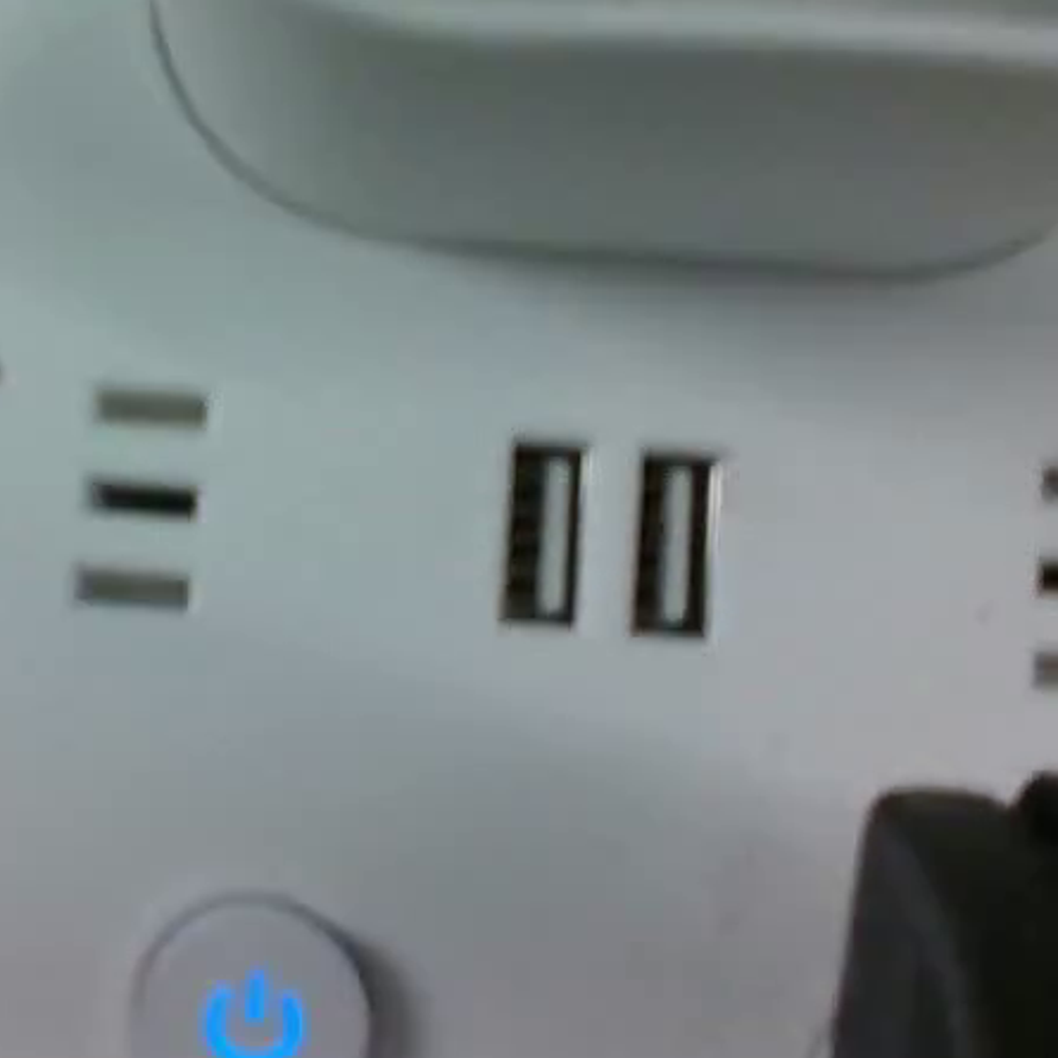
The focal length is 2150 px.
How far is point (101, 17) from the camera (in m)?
0.151
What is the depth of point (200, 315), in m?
0.147
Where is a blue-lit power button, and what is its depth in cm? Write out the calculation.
Location: (248, 1025)
Opposite edges: (131, 1019), (369, 1019)
Apparent span = 369 − 131 = 238 px
Physical span ≈ 1.5 cm
Distance from the camera = focal length × physical span / apparent span = 2150 × 1.5 / 238 = 13.6 cm
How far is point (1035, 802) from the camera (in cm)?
10.4
